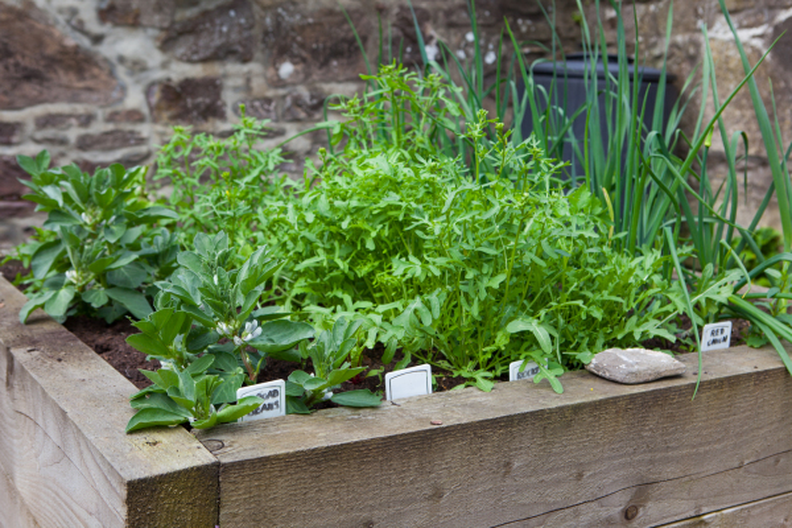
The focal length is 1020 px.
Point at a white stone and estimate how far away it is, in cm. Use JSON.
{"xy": [634, 364], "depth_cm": 138.2}
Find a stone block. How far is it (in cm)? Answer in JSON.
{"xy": [186, 100], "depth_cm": 281.2}
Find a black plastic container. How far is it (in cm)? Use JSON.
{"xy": [577, 97], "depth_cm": 263.1}
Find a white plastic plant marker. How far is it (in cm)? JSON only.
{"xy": [269, 399], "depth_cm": 126.1}
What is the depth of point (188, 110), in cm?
282.0
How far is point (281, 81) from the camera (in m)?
2.924
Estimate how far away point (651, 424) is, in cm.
137.4
